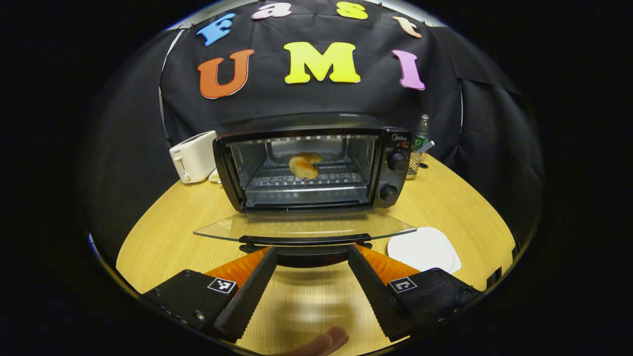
Query: how wide the bread is (millimeters)?
Result: 61 millimetres
Query: Estimate the distance from the camera to the bread. Answer in millimeters.
Result: 322 millimetres
Query: Camera-to-door range (millimeters)?
Result: 288 millimetres
